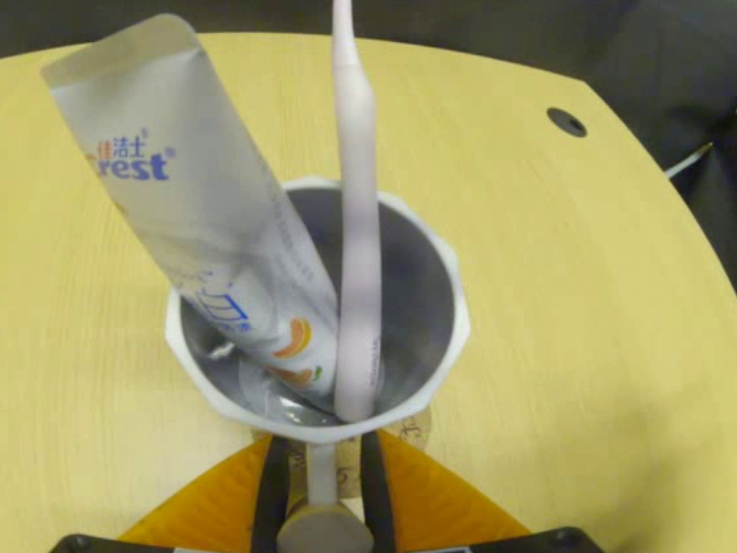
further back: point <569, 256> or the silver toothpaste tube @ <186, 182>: Point <569, 256>
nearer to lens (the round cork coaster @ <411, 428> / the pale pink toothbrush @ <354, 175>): The pale pink toothbrush
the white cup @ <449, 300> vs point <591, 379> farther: Point <591, 379>
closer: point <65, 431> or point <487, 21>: Point <65, 431>
